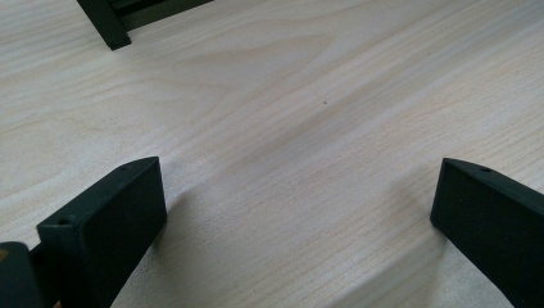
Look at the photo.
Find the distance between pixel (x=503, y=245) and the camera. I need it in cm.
8.8cm
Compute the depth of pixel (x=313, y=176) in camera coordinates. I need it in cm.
16.5cm
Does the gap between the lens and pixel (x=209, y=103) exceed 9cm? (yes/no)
Yes
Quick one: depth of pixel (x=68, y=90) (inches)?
7.8in
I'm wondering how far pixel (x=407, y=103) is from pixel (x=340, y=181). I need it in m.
0.077m
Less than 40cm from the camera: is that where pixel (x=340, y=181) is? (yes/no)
Yes
